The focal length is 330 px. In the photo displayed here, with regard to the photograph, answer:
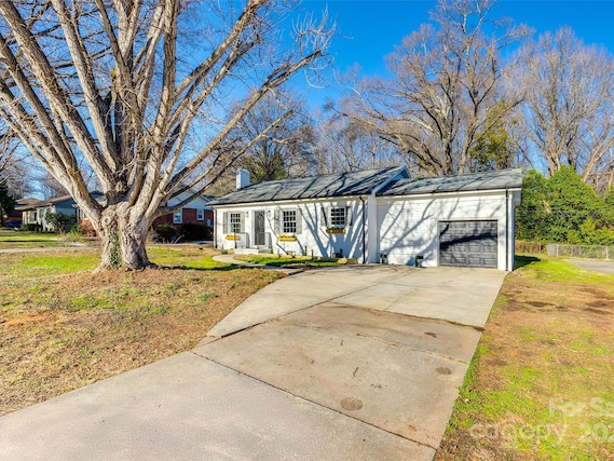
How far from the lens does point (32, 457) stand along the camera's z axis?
7.08ft

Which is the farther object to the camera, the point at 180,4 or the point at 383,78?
the point at 383,78

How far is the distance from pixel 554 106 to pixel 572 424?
93.8 ft

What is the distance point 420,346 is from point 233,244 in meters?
15.0

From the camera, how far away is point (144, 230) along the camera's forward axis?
316 inches

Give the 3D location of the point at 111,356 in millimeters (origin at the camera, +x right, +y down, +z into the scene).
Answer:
(-2229, 1445, 3776)

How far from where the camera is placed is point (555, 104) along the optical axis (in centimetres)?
2356

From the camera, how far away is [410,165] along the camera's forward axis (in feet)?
96.4

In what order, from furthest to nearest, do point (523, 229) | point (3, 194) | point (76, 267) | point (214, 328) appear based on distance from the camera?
1. point (3, 194)
2. point (523, 229)
3. point (76, 267)
4. point (214, 328)

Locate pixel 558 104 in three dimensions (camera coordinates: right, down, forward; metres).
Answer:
(18.61, -9.32, 23.60)

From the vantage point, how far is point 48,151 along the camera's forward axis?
7.22 metres

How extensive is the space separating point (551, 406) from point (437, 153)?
2795 centimetres

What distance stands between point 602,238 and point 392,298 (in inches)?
670

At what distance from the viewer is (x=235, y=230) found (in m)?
18.1

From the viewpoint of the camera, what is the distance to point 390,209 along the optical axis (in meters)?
13.8

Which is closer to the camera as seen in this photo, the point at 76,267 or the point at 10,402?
the point at 10,402

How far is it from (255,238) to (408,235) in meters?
8.00

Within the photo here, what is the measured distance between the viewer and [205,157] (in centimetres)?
746

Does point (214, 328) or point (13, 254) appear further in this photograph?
point (13, 254)

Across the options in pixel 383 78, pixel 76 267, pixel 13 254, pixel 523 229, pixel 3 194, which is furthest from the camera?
pixel 3 194

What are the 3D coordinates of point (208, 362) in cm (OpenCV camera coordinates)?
(-110, 148, 369)

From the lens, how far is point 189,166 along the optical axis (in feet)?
25.5

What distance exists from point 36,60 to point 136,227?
365 cm
